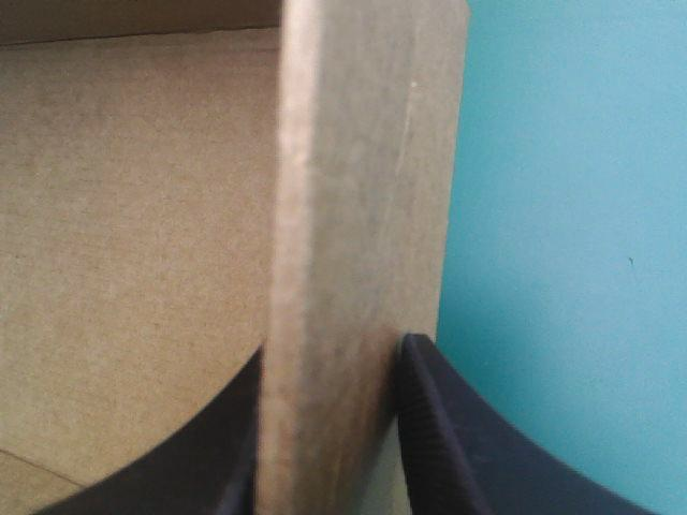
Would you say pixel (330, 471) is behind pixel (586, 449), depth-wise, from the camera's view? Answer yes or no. No.
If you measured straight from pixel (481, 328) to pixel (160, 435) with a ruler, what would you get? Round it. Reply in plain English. I'd say 18 cm.
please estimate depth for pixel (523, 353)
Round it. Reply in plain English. The depth is 29 cm.
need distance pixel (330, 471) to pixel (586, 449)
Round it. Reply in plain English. Straight line: 23 cm.
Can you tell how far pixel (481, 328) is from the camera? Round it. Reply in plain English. Somewhere near 30 cm.
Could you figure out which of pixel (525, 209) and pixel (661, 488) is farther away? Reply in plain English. Pixel (525, 209) is deeper.
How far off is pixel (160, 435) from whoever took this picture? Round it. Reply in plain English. Approximately 21 cm.
